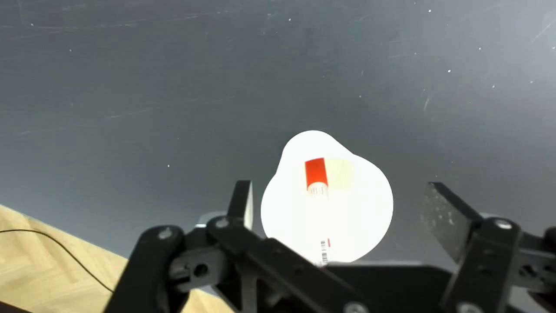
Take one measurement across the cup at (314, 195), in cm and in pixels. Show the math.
Real span ≈ 8.9 cm
Endpoints: (275, 172), (384, 235)
Span in pixels = √((384 − 275)² + (235 − 172)²) = 126 px
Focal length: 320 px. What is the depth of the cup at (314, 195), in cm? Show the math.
Depth = focal length × real span ÷ span in pixels = 320 × 8.9 ÷ 126 = 22.6 cm
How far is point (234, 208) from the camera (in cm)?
12.9
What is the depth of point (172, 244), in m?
0.10
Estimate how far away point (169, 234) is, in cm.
10.6
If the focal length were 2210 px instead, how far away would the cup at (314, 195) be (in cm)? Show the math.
Depth = focal length × real span ÷ span in pixels = 2210 × 8.9 ÷ 126 = 156.1 cm
